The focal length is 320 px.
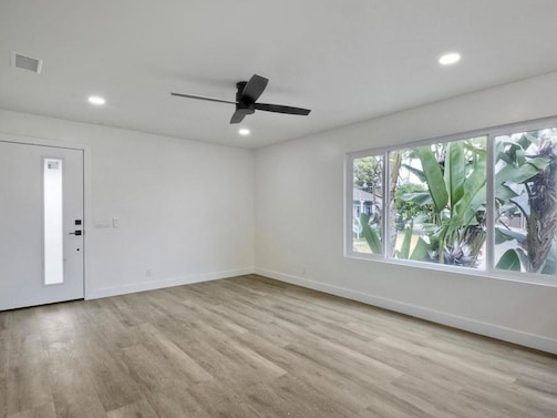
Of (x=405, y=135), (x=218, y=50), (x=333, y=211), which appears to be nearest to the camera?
(x=218, y=50)

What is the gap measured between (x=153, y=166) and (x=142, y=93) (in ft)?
6.65

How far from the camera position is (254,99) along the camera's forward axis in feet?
10.4

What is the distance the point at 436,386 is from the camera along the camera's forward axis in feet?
7.81

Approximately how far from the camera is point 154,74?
3.15m

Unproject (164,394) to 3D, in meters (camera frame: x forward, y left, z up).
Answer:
(2.35, 0.84, -1.37)

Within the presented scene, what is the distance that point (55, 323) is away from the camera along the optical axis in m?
3.85

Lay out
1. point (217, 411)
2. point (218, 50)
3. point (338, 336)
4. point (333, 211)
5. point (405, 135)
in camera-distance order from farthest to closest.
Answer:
1. point (333, 211)
2. point (405, 135)
3. point (338, 336)
4. point (218, 50)
5. point (217, 411)

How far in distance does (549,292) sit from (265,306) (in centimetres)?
323

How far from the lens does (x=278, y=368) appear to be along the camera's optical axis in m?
2.70

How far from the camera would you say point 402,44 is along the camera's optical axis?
8.31 feet

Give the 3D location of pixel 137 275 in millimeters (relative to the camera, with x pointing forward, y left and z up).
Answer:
(5314, 2335, -1110)

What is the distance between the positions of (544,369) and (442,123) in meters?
2.68

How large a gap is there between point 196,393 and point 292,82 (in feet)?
9.66

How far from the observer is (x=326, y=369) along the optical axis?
2.67 m

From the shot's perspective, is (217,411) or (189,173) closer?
(217,411)

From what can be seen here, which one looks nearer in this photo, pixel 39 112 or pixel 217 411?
pixel 217 411

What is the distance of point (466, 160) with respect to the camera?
368 centimetres

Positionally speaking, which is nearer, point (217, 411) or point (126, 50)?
point (217, 411)

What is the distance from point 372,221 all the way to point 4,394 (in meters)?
4.29

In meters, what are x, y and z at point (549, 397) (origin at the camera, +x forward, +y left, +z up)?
(2.22, -1.98, -1.37)

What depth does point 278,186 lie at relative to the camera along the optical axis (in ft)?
20.3

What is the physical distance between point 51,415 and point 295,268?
4104 millimetres
